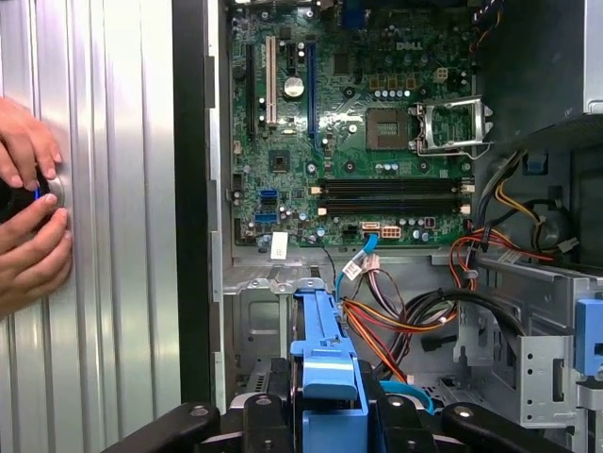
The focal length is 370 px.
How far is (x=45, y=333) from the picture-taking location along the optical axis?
1.340 ft

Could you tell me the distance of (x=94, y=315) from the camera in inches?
16.00

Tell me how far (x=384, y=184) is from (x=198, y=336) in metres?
0.236

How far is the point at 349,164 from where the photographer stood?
0.380m

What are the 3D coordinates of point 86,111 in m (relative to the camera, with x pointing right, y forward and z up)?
(-0.232, 0.398, 0.129)

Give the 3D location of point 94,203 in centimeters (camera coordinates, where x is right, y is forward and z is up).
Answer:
(-22.5, 40.2, 3.1)

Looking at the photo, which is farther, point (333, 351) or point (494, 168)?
point (494, 168)

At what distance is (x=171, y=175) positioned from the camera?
0.401 metres

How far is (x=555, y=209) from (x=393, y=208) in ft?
0.571

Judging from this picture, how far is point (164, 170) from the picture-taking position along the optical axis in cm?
40.0

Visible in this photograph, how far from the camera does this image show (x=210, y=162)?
0.758ft

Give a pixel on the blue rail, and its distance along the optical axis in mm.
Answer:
[325,350], 139 mm

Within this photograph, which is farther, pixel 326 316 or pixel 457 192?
pixel 457 192

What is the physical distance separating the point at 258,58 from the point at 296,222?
169 millimetres

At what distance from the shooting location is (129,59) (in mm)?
393

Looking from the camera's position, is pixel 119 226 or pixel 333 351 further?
pixel 119 226

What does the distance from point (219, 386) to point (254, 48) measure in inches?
12.32

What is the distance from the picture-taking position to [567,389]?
0.785 feet
